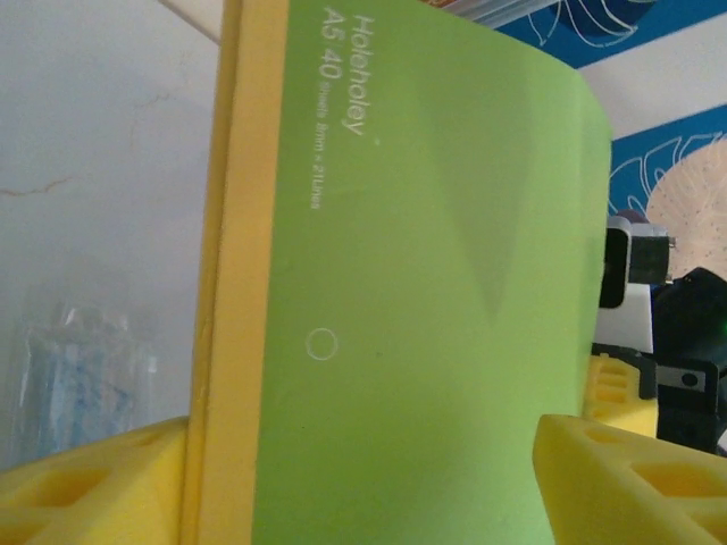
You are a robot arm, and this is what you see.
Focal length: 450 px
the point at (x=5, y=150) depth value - 25.3 centimetres
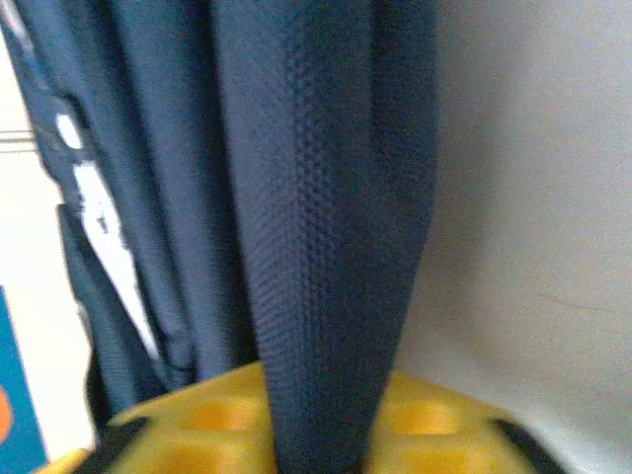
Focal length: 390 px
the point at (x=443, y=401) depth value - 7.0 centimetres
